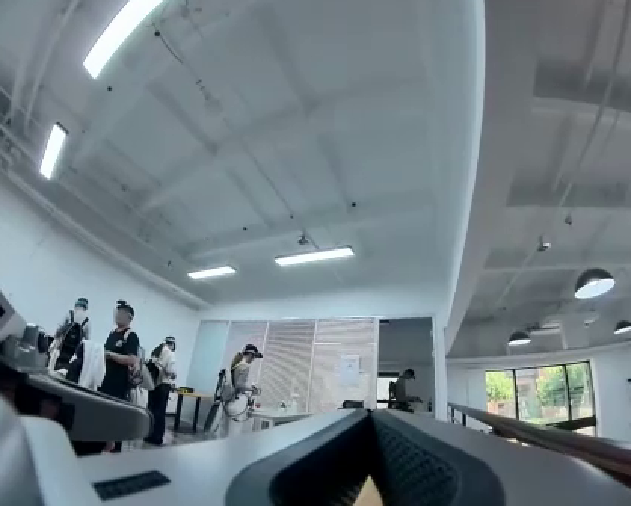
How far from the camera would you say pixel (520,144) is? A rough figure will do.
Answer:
About 0.8 m.
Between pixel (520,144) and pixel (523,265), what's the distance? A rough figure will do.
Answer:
About 3.6 m.
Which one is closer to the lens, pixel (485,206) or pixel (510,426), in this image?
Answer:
Pixel (510,426).
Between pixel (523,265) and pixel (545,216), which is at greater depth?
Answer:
Pixel (523,265).
